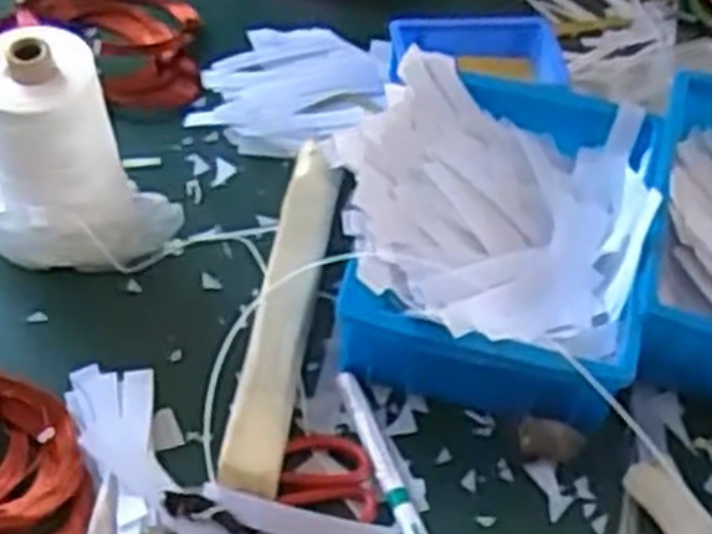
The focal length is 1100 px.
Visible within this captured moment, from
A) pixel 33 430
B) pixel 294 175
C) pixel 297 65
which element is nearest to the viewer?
pixel 33 430

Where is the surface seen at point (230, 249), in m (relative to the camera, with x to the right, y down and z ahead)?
(-0.098, -0.013, 0.851)

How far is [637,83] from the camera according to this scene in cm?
103.9

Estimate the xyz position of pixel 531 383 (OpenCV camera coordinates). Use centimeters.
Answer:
(11.6, 7.7, 72.4)

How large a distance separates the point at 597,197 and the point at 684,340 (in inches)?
6.08

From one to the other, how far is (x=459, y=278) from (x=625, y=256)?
0.401 feet

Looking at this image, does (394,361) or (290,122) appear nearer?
(394,361)

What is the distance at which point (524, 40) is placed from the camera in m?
1.018

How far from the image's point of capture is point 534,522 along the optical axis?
2.342 ft

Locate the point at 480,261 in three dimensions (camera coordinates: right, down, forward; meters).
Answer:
(0.085, -0.004, 0.761)

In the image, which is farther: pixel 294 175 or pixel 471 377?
pixel 294 175

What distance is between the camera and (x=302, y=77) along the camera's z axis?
0.986 meters

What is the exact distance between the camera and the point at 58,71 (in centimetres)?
72.3

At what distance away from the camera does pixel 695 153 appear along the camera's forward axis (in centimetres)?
88.4

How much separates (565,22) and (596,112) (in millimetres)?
222

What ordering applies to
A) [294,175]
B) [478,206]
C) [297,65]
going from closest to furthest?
[478,206]
[294,175]
[297,65]

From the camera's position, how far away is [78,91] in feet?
2.375

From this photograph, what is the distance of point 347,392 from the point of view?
2.495ft

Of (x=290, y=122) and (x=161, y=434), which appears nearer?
(x=161, y=434)

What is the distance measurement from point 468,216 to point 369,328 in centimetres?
12.2

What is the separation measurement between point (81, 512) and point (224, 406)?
0.412ft

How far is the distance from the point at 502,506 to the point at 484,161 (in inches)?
10.31

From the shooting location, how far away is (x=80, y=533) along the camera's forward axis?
66.5 centimetres
